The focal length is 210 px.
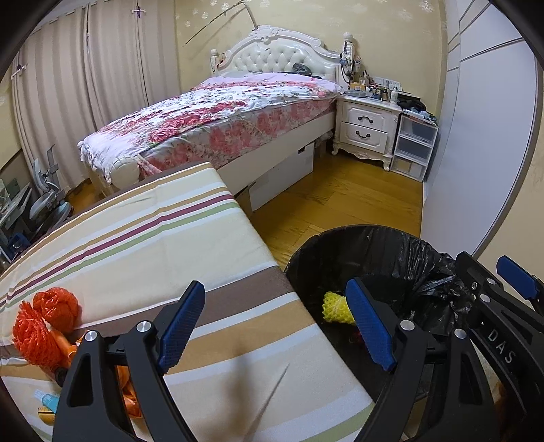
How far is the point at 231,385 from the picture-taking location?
108 millimetres

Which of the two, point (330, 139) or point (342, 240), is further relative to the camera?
point (330, 139)

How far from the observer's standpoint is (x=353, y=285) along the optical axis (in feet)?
0.342

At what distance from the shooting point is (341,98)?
4.474 ft

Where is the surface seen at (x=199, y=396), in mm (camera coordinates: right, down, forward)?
(-51, 114, 101)

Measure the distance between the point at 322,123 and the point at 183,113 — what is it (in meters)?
1.051

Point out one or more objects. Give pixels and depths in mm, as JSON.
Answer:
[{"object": "striped counter", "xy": [136, 238], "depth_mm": 214}]

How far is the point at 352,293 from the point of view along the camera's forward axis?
0.106 m

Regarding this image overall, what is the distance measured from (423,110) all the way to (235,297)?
1.821 m

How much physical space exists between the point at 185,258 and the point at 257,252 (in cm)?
7.2

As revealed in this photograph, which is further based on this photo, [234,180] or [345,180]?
[345,180]

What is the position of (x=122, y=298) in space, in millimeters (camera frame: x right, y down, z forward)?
(-148, 68, 155)

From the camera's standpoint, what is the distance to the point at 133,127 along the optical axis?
729mm

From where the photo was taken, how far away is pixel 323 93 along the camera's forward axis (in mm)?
1198

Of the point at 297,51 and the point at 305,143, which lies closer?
the point at 305,143

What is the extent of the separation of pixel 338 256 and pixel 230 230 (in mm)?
190

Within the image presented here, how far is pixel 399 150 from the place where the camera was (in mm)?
1413

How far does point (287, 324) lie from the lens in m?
0.140
